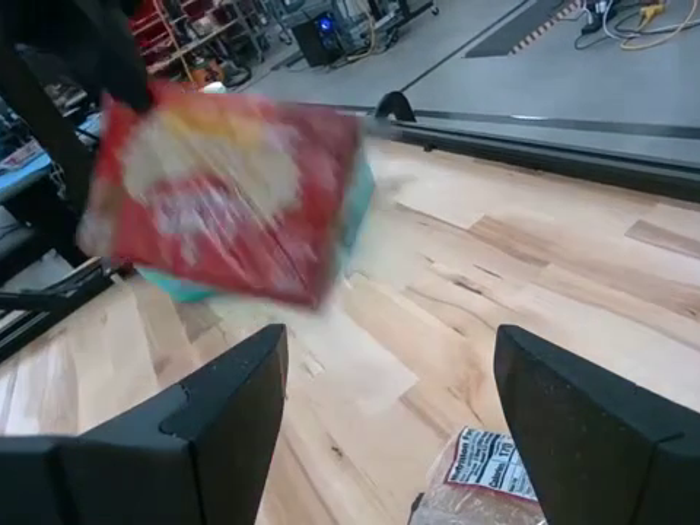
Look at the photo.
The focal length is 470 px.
Query: Please tell me the depth of the surface at column 594, row 308 as seen from the camera.
Result: Around 30.8 cm.
Query: farther from camera: the surface at column 617, row 94 or the surface at column 603, row 235?
Result: Probably the surface at column 617, row 94.
Query: what depth is the surface at column 565, row 92 at
Result: 256.9 cm from the camera.
Query: Is the separation between the surface at column 683, row 325 and the camera under 13 cm? (yes/no)
Result: No
